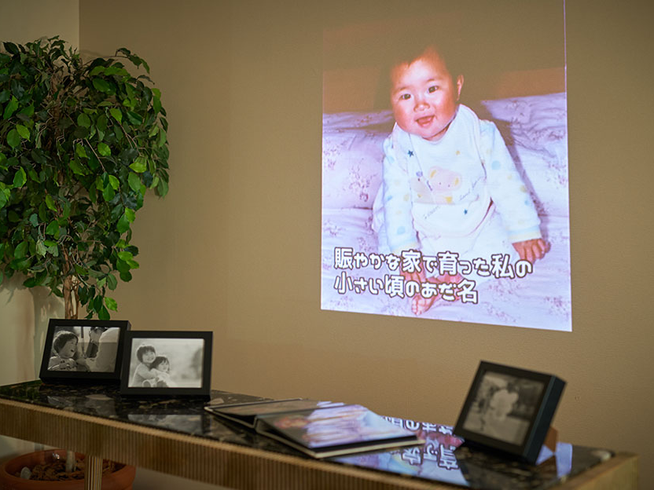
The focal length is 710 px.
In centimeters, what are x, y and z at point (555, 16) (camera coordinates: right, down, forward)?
(83, -83, 263)

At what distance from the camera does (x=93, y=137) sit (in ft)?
10.5

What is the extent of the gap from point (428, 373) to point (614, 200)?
98 centimetres

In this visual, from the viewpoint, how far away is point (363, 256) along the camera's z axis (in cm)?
307

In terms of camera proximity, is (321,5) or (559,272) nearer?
(559,272)

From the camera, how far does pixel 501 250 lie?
9.00 feet

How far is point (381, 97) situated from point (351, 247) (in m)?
0.65

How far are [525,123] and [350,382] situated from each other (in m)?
1.30

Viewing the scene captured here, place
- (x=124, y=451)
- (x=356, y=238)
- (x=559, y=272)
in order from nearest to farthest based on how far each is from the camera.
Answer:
(x=124, y=451), (x=559, y=272), (x=356, y=238)

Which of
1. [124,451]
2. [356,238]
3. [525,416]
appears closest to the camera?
[525,416]

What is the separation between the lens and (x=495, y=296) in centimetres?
276

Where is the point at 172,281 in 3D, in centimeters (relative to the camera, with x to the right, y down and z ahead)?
(-79, 19, 363)

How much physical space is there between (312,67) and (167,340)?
164cm

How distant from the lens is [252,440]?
1.67 meters

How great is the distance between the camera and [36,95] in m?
3.08

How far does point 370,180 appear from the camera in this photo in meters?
3.05

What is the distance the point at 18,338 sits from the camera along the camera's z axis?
11.6ft

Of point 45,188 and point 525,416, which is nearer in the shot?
point 525,416

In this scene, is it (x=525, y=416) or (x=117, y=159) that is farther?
(x=117, y=159)

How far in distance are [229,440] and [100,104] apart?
1.96 m

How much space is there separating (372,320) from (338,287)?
218mm

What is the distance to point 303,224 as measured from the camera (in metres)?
3.24

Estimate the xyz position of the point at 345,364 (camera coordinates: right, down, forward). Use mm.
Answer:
(80, 523, 3123)
